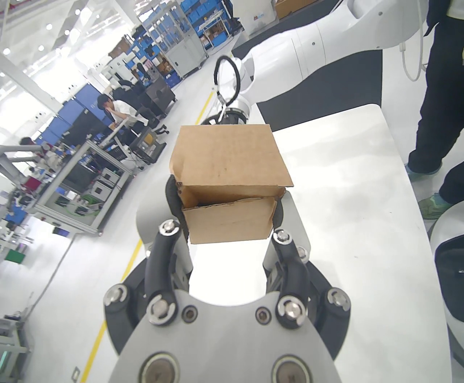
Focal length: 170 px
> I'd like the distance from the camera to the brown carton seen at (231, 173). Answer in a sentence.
The brown carton seen at (231, 173) lies at roughly 113 mm from the camera.
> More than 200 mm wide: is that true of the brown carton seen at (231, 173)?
No
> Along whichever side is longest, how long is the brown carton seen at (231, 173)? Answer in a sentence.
The longest visible dimension of the brown carton seen at (231, 173) is 101 mm.
